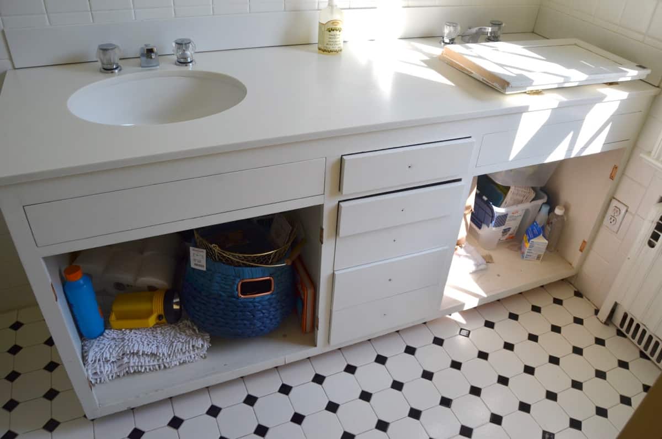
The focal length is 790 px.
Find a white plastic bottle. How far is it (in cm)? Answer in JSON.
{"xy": [555, 227], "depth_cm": 261.4}
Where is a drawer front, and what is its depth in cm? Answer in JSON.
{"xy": [172, 201], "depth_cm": 181.1}
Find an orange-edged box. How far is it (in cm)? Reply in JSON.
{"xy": [304, 296], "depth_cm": 220.2}
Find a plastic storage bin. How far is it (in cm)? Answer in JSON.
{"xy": [502, 220], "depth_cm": 260.5}
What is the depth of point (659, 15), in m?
2.186
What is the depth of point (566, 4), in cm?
246.0
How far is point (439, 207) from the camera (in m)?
2.113
